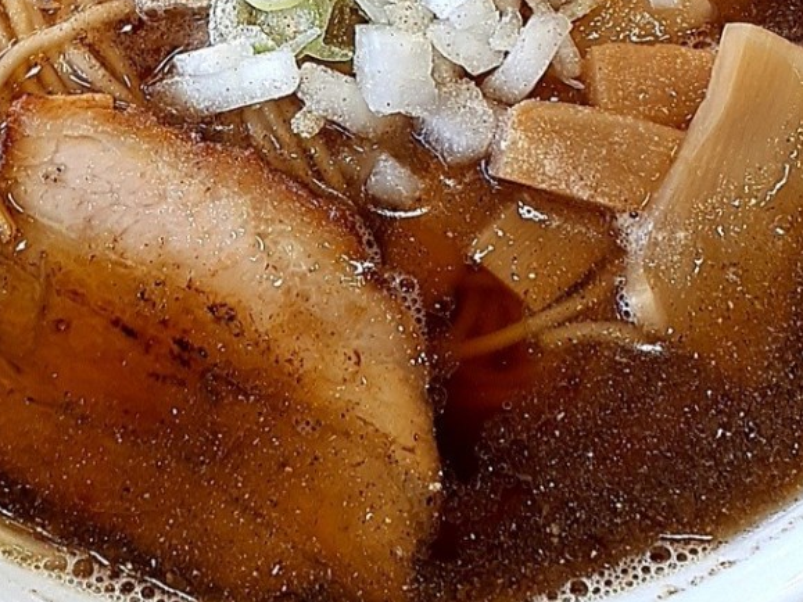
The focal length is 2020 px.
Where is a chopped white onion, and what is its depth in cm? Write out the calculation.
Pixel: (230, 83)
Endpoints: (156, 100), (298, 71)
Size in the image = sqrt((298 - 156)^2 + (100 - 71)^2) = 145 px
Physical size ≈ 2.0 cm
Distance = focal length * physical size / size in the image = 2020 * 2.0 / 145 = 27.9 cm
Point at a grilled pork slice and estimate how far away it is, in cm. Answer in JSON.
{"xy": [189, 361], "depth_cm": 26.7}
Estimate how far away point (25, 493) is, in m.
0.26
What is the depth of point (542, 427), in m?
0.27
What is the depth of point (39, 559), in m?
0.25
